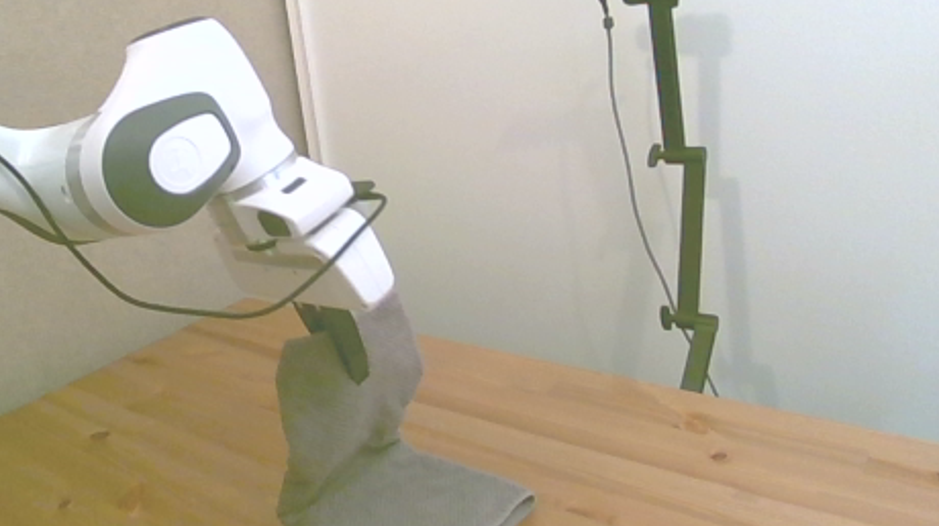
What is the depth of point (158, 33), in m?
0.59
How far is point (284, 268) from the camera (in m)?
0.69
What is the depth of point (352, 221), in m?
0.62
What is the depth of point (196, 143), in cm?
56.9
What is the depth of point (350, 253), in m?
0.62
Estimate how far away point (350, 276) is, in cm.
61.7
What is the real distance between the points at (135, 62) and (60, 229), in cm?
14.3
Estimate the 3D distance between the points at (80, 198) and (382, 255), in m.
0.23
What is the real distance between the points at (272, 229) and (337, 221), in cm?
5.2
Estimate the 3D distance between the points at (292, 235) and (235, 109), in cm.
10.6
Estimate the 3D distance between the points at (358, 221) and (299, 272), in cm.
8.3
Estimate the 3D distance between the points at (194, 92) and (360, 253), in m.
0.17
